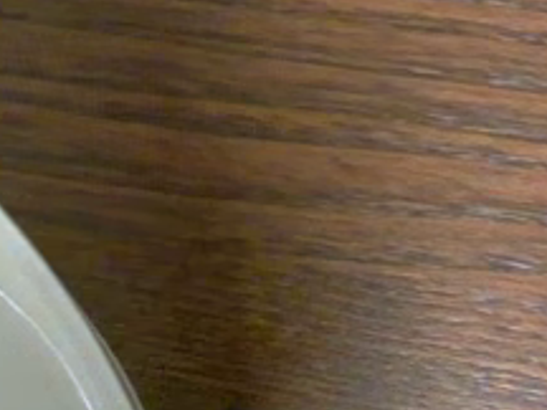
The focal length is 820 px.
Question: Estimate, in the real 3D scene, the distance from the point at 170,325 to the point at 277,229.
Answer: I'd say 1.8 cm.

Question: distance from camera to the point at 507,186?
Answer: It's roughly 10.8 cm from the lens.

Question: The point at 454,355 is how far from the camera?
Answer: 10.7 cm from the camera.

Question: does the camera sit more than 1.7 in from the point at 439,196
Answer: Yes

